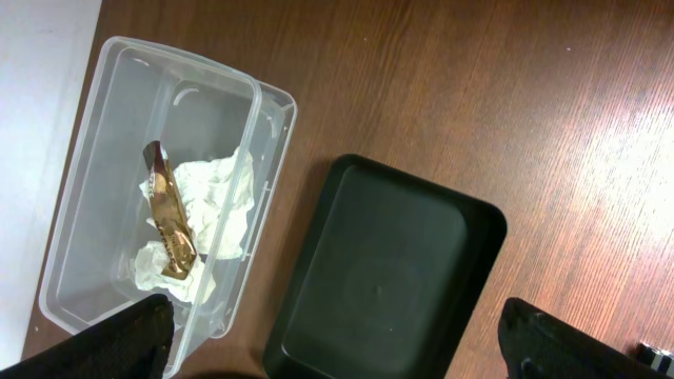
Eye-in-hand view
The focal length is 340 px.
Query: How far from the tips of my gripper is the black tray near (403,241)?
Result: around 11.8 inches
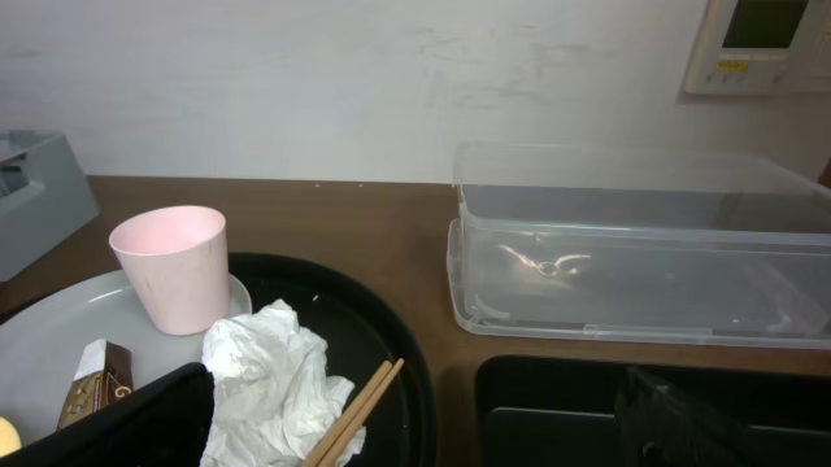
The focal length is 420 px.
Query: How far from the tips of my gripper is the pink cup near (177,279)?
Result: around 10.3 inches
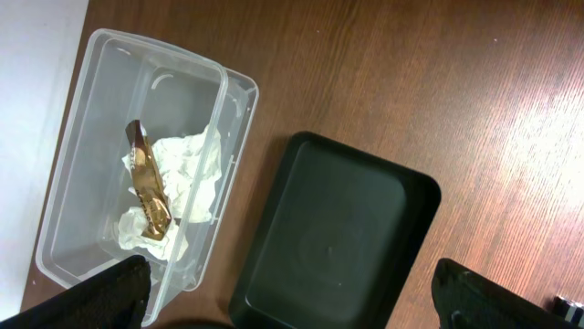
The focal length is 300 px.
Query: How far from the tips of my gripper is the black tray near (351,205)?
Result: around 11.8 inches
